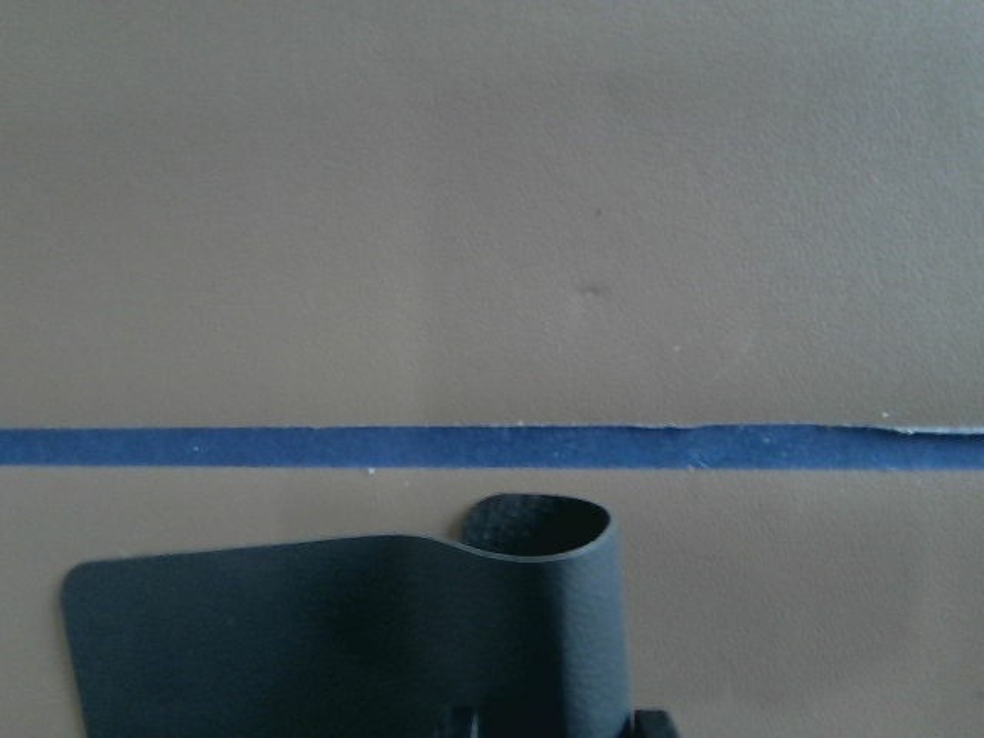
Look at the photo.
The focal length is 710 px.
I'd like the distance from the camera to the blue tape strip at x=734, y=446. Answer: It's roughly 155 millimeters from the lens.
